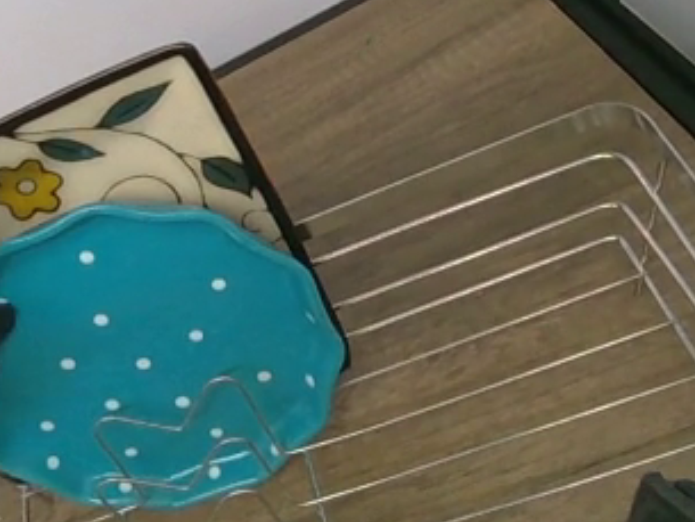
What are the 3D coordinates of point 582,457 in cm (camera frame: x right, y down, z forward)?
(11.2, 9.5, 46.1)

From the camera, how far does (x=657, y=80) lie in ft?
2.12

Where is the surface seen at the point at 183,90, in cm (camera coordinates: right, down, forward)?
(-7.0, -7.3, 37.2)

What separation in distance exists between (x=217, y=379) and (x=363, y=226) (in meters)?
0.17

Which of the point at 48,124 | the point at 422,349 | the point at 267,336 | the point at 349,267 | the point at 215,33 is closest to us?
the point at 48,124

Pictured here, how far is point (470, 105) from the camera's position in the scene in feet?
2.03

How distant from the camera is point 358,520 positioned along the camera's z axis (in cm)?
47.2

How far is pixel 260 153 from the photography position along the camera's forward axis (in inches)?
25.60

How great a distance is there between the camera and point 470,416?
0.49m

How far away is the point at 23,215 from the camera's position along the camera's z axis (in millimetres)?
401

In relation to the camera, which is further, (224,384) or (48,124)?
(224,384)

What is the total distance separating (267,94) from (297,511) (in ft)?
1.10

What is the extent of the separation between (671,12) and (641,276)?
22.9cm

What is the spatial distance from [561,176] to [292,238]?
20.8 centimetres

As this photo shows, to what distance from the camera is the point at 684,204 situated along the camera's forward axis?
52.6 centimetres

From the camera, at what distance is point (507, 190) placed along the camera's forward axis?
0.56m

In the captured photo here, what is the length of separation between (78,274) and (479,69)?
34.5 centimetres

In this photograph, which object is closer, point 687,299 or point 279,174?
point 687,299

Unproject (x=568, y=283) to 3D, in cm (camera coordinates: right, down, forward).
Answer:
(11.9, 1.2, 51.8)

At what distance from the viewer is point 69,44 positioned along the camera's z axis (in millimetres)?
686

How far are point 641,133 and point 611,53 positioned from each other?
0.14 meters

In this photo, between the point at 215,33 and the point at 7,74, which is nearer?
the point at 7,74

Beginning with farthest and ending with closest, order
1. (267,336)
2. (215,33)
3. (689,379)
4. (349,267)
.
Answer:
1. (215,33)
2. (349,267)
3. (689,379)
4. (267,336)
